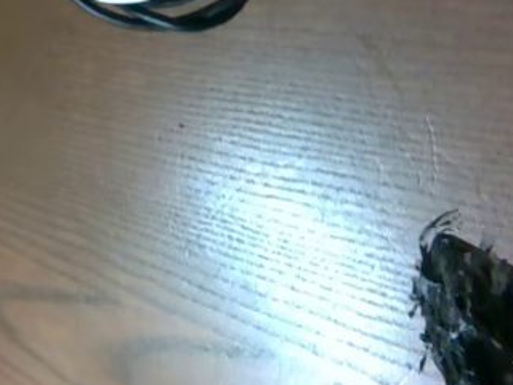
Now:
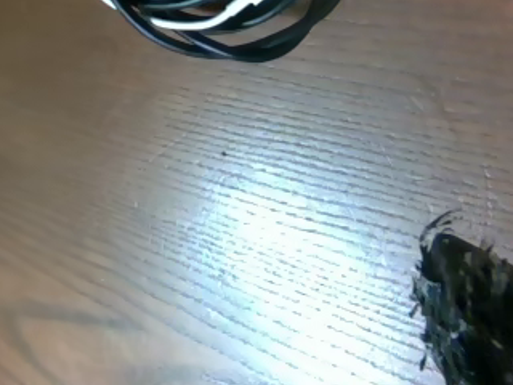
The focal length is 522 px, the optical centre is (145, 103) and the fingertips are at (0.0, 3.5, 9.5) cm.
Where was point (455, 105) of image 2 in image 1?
[397, 63]
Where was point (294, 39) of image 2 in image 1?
[234, 6]
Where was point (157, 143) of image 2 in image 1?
[117, 120]
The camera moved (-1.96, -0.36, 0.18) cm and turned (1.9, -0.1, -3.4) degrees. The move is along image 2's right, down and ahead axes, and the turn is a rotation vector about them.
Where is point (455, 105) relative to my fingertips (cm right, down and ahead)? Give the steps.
Same point in image 1: (397, 63)
Lens distortion: small
With the camera's turn undone = (397, 63) rotated by (-1.9, 0.1, 3.4) degrees = (399, 95)
Shift in x = 399 - 455 = -56 px
Pixels from centre = 399 - 145 = 254 px
Depth = (focal length * move right - pixels from centre * move ahead) / shift = (522 * (-1.96) - 254 * 0.18) / (-56) = (-1023.12 - 45.72) / (-56) = -1068.84 / (-56) = 19.1 cm
Right of the camera = (x - centre x) * depth / focal length = (455 - 145) * 19.1 / 522 = 11.3 cm
Down from the camera = (y - centre y) * depth / focal length = (105 - 103) * 19.1 / 522 = 0.1 cm
From the fingertips = (right, down, depth) - fingertips = (11.3, 0.1, 19.1) - (0.0, 3.5, 9.5) = (11.3, -3.4, 9.6) cm
If I closed now, would that point be between the fingertips? no
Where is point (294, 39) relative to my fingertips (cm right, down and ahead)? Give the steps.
Same point in image 1: (234, 6)
Lens distortion: small
With the camera's turn undone = (234, 6) rotated by (-1.9, 0.1, 3.4) degrees = (240, 29)
Shift in x = 240 - 294 = -54 px
Pixels from centre = 240 - 145 = 95 px
Depth = (focal length * move right - pixels from centre * move ahead) / shift = (522 * (-1.96) - 95 * 0.18) / (-54) = (-1023.12 - 17.1) / (-54) = -1040.22 / (-54) = 19.3 cm
Right of the camera = (x - centre x) * depth / focal length = (294 - 145) * 19.3 / 522 = 5.5 cm
Down from the camera = (y - centre y) * depth / focal length = (39 - 103) * 19.3 / 522 = -2.4 cm
From the fingertips = (right, down, depth) - fingertips = (5.5, -2.4, 19.3) - (0.0, 3.5, 9.5) = (5.5, -5.9, 9.8) cm
If I closed now, would that point be between the fingertips? no
